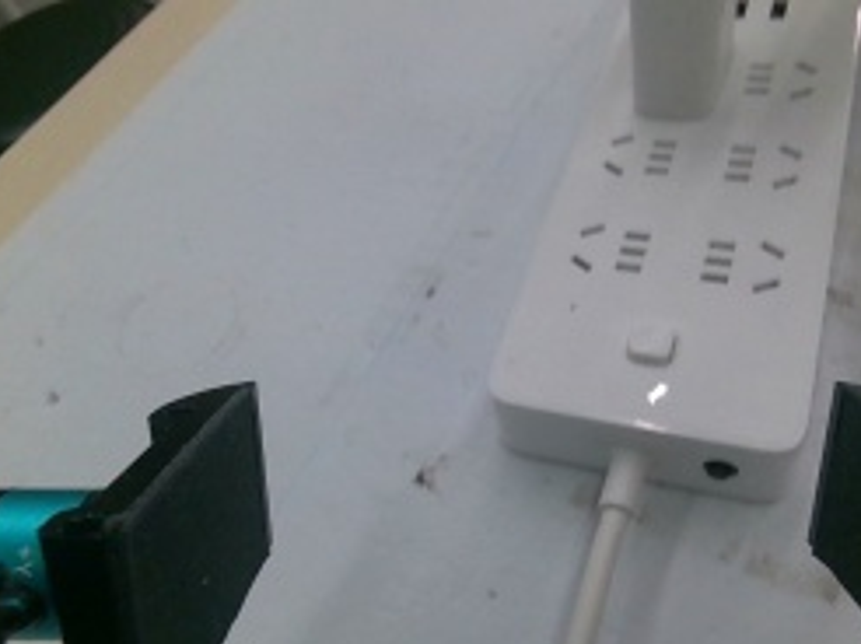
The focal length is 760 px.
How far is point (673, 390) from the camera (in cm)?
20.4
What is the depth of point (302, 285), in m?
0.295
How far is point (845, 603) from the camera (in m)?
0.195
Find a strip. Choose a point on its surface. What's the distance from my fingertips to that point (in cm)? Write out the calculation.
Where the fingertips would meet: at (537, 470), depth ≈ 11.4 cm
Strip: at (684, 295), depth ≈ 22.1 cm
Forward = object depth − fingertip depth = 22.1 − 11.4 = 10.7 cm
Right of the fingertips ≈ 5.2 cm
Down from the fingertips ≈ -4.4 cm
Straight-line distance = √(forward² + right² + down²) = √(10.7² + 5.2² + (-4.4)²) = 12.7 cm
